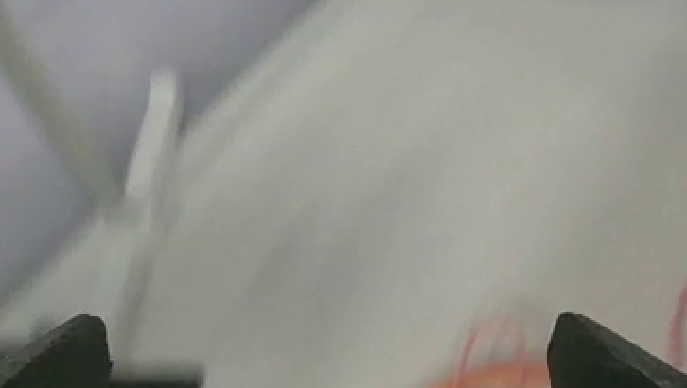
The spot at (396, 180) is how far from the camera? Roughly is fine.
roughly 68 cm
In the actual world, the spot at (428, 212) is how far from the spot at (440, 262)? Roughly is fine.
roughly 5 cm
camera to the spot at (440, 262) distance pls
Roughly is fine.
roughly 61 cm
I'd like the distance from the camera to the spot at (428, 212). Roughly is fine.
roughly 65 cm
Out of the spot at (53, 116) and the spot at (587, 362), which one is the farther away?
the spot at (53, 116)
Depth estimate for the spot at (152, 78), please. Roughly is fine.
roughly 86 cm
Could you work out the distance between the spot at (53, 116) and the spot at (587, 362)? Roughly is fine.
roughly 56 cm
